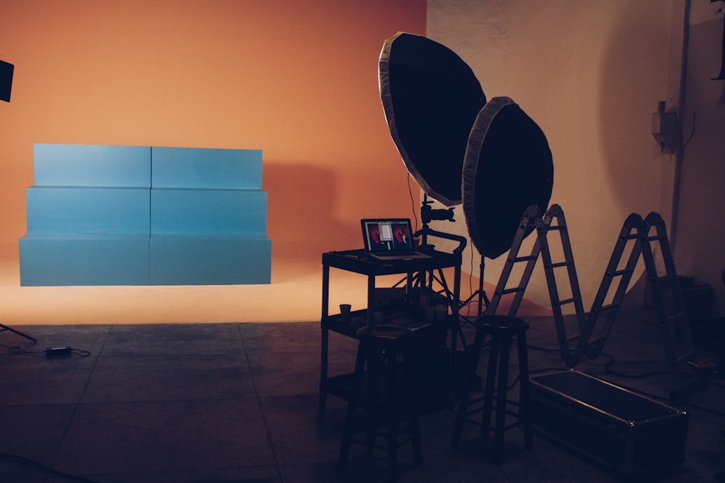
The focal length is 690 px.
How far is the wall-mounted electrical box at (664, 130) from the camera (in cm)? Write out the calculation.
Endpoints: (663, 100), (663, 153)
Actual size ≈ 36.4 cm
Apparent size = 153 - 100 = 53 px
Distance = focal length * actual size / apparent size = 690 * 36.4 / 53 = 473.9 cm
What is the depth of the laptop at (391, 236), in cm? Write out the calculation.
Endpoints: (360, 220), (430, 257)
Actual size ≈ 33.9 cm
Apparent size = sqrt((430 - 360)^2 + (257 - 220)^2) = 79 px
Distance = focal length * actual size / apparent size = 690 * 33.9 / 79 = 296.1 cm
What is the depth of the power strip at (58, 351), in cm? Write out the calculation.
Endpoints: (45, 352), (71, 351)
Actual size ≈ 13.5 cm
Apparent size = sqrt((71 - 45)^2 + (352 - 351)^2) = 26 px
Distance = focal length * actual size / apparent size = 690 * 13.5 / 26 = 358.3 cm
